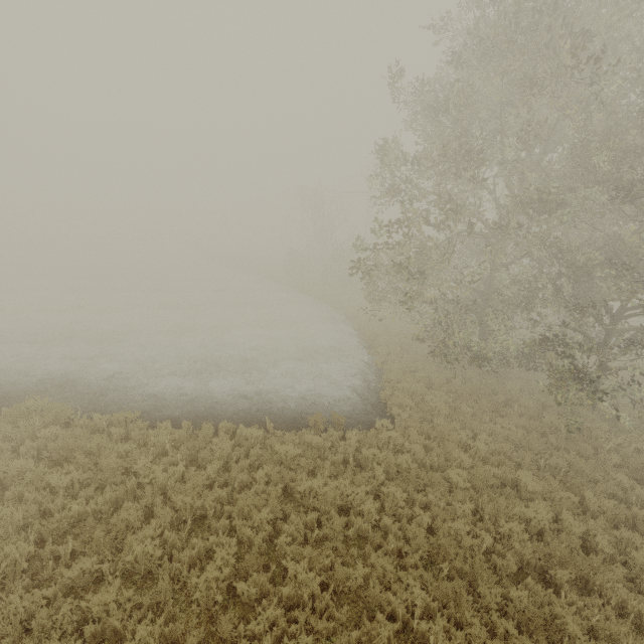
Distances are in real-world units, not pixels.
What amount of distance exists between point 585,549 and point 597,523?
722 millimetres

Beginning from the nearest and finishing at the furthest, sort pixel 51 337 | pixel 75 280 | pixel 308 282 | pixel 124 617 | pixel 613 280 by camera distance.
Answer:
1. pixel 124 617
2. pixel 613 280
3. pixel 51 337
4. pixel 75 280
5. pixel 308 282

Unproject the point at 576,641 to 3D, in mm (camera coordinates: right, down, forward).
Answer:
(3958, 4976, 5016)

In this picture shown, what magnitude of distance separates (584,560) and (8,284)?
33.4 metres

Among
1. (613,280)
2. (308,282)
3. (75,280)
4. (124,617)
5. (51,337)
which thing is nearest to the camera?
(124,617)

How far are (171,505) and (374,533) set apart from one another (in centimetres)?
420

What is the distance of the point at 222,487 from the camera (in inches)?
295

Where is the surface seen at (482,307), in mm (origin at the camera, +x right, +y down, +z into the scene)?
(7839, -713, 15727)

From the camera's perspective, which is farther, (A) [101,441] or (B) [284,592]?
(A) [101,441]

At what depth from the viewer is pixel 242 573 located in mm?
5535

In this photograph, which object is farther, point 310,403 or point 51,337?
point 51,337

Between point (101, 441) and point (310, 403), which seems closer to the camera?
point (101, 441)

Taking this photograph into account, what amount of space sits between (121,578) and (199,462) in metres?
2.70

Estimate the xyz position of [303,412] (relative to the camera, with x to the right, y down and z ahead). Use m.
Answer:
(-0.64, 3.10, 11.08)

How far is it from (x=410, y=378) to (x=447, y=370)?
323 cm

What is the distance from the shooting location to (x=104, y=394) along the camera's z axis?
10633mm

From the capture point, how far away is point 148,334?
1689cm

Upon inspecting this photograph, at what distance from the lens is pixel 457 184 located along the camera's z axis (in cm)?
1216

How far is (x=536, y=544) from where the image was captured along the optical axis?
667cm

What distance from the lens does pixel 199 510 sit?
253 inches

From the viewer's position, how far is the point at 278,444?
8.80 metres
